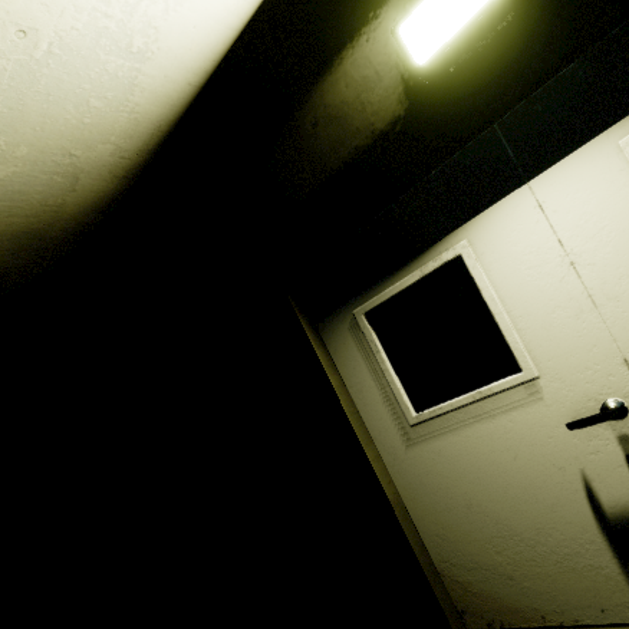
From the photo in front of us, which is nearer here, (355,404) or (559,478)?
(559,478)

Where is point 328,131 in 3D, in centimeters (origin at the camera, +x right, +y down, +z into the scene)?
(9, -100, 265)

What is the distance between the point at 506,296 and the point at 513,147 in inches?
27.4

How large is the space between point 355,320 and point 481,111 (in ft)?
4.27

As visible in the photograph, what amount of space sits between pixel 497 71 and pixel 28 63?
6.58 ft

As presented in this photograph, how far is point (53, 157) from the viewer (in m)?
2.65

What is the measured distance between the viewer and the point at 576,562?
86.9 inches

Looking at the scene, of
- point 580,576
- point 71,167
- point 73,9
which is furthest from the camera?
point 71,167

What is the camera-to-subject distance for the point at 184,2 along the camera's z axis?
2.17 m

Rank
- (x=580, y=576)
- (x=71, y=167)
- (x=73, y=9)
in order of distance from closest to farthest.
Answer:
(x=73, y=9) → (x=580, y=576) → (x=71, y=167)

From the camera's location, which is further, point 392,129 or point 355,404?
point 355,404

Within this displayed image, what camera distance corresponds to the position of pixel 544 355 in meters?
2.19

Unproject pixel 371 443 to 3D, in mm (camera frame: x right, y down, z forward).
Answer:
(373, 838, 2879)

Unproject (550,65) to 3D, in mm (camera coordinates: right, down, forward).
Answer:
(981, -1016, 1939)

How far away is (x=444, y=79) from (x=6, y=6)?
5.83 feet

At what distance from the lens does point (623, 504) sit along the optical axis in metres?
2.04

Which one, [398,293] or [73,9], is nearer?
[73,9]

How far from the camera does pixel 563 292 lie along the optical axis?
6.90 feet

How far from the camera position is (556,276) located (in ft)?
6.94

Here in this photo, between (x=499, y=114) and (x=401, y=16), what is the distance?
2.24 ft

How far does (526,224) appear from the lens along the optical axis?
217 cm

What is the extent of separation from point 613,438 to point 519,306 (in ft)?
2.49

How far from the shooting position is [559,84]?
203 cm
